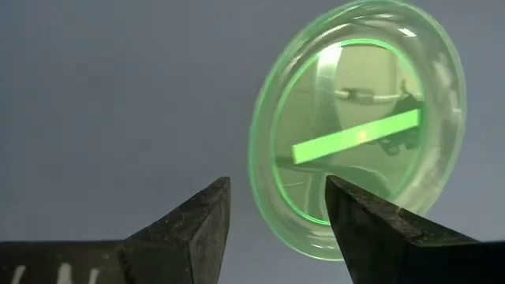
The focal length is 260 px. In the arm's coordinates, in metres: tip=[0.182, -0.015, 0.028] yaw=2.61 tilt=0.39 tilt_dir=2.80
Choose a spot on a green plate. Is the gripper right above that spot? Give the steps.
Green plate: pixel (358, 119)
Where the gripper would land: (248, 161)
Offset right in the image ≈ 0.075 m
Offset up in the image ≈ 0.019 m
Image right, in the arm's axes = (cos(yaw), sin(yaw)) = (cos(2.61), sin(2.61)) = (-0.862, 0.507)
Image up, in the arm's axes = (-sin(yaw), cos(yaw)) = (-0.507, -0.862)
Move = offset right × image right + offset up × image up = 0.075 × (-0.862, 0.507) + 0.019 × (-0.507, -0.862) = (-0.074, 0.022) m
Goal = tip + move = (0.182, -0.015) + (-0.074, 0.022) = (0.108, 0.007) m
Length of the move = √((-0.074)² + 0.022²) = 0.077 m
Lined up (within 0.02 m)? 0.077 ≥ 0.02, so no
